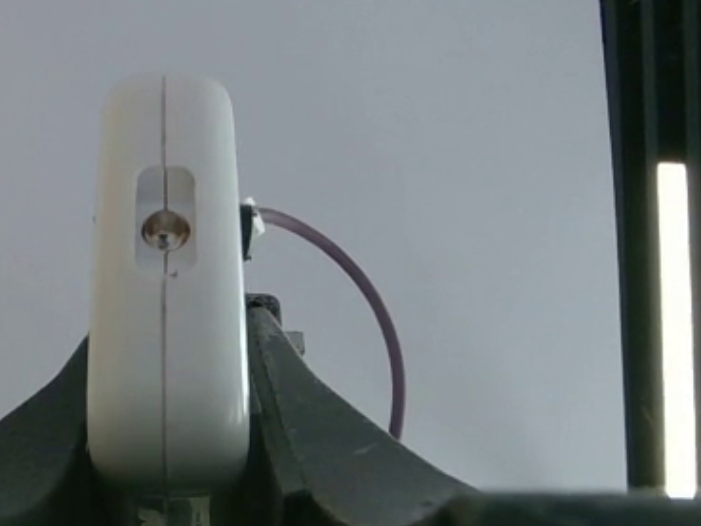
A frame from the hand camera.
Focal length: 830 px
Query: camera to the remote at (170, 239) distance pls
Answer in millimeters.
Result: roughly 91 mm
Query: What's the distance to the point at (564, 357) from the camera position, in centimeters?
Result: roughly 102.0 cm
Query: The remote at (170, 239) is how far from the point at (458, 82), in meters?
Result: roughly 0.861 m
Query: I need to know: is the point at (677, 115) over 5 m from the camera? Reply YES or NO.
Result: NO
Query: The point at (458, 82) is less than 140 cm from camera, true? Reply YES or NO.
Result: YES
